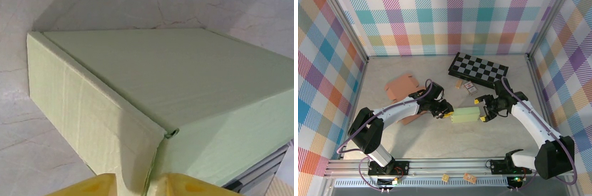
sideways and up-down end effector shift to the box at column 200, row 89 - 24 mm right and 20 mm up.
